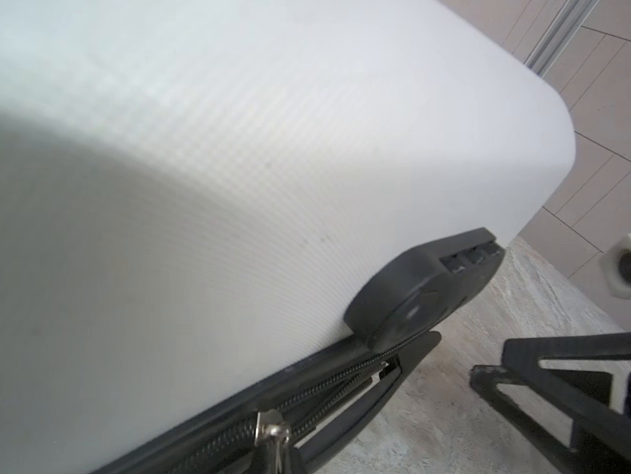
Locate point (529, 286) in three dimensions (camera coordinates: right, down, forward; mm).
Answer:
(322, 74, 549)

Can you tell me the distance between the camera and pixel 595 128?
697 mm

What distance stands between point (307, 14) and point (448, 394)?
1.053 ft

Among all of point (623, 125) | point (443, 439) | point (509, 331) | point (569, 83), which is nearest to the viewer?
point (443, 439)

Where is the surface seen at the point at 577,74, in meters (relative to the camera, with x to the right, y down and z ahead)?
(0.483, -0.279, 0.727)

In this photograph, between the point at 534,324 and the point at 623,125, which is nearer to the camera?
the point at 534,324

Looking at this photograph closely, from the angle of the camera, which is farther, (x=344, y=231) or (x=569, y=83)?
(x=569, y=83)

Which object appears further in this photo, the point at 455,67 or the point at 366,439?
the point at 366,439

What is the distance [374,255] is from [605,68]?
824mm

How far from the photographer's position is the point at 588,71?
713 millimetres

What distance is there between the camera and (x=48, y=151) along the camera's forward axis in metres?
0.037

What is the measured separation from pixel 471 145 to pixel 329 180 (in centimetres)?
5.1

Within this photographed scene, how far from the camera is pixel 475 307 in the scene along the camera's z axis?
0.438m

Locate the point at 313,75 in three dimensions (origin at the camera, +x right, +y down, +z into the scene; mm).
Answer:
(-1, -25, 59)

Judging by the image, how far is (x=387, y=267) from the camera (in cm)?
9.4

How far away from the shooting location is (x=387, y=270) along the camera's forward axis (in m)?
0.094

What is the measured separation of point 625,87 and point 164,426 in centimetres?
85.8

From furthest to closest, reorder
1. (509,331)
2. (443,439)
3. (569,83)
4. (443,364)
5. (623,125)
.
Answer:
1. (569,83)
2. (623,125)
3. (509,331)
4. (443,364)
5. (443,439)

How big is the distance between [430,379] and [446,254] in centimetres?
24.6

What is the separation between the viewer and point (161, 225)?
0.153 feet

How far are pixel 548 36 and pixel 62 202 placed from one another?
930 millimetres

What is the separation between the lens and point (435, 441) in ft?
0.857

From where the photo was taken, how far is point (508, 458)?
0.278 metres
